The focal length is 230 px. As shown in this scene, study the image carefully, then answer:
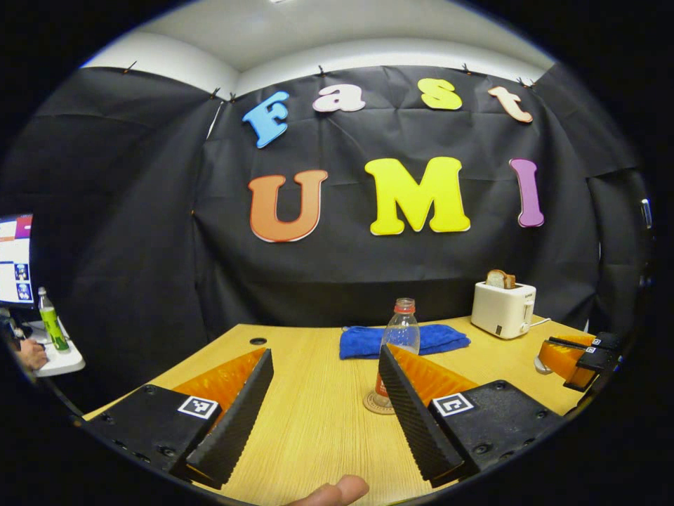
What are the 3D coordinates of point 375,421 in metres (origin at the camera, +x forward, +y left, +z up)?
(0.235, -0.060, -0.282)

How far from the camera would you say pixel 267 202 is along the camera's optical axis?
72.7 centimetres

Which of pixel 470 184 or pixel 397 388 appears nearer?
pixel 397 388

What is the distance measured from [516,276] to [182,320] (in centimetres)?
122.2

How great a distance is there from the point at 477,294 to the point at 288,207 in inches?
27.33

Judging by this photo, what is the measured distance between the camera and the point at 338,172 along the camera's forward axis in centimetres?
71.1

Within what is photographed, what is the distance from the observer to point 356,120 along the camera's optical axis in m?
0.708

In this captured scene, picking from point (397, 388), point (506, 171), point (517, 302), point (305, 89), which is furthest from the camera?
point (305, 89)

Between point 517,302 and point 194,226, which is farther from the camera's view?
point 194,226

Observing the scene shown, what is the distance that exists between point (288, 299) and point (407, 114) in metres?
0.900

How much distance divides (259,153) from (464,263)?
0.877 metres

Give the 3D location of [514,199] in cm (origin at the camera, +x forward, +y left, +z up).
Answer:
(60.8, -66.5, 22.5)

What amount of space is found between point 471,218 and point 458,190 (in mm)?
118

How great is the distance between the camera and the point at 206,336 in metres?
0.699

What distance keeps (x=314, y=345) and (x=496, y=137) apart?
1092 millimetres

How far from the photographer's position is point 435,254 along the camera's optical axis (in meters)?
0.647

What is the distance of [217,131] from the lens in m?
0.781

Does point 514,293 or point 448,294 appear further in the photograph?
point 448,294

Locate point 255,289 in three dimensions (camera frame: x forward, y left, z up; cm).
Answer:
(71.9, 28.1, -14.1)

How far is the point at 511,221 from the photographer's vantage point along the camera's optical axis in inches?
24.14

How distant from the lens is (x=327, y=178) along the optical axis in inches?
28.11

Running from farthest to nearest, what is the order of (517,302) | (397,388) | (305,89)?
(305,89) → (517,302) → (397,388)

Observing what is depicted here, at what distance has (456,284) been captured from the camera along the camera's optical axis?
0.642 metres
